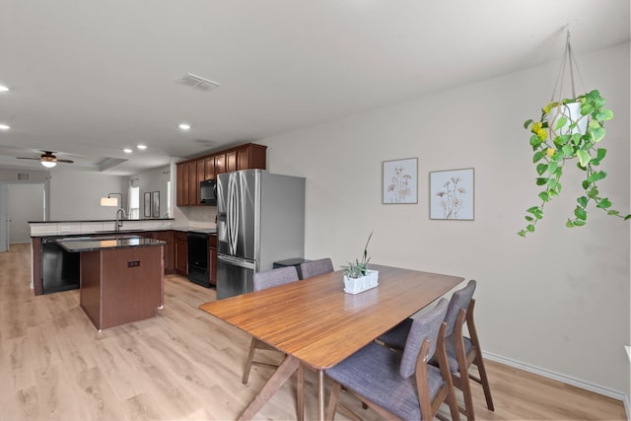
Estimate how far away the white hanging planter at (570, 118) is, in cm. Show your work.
Opposite edges: (552, 118), (588, 118)
Real size ≈ 20.1 cm
Apparent size = 588 − 552 = 36 px
Focal length ≈ 290 px
Distance = focal length × real size ÷ apparent size = 290 × 20.1 ÷ 36 = 161.9 cm
